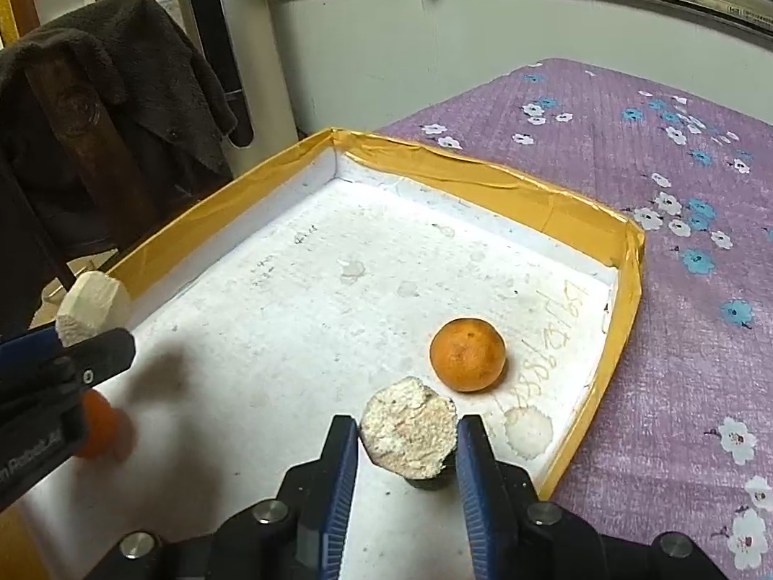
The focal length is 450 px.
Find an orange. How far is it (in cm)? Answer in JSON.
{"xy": [466, 352], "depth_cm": 17.3}
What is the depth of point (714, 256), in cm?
23.7
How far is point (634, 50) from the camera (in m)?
0.905
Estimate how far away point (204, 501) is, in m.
0.158
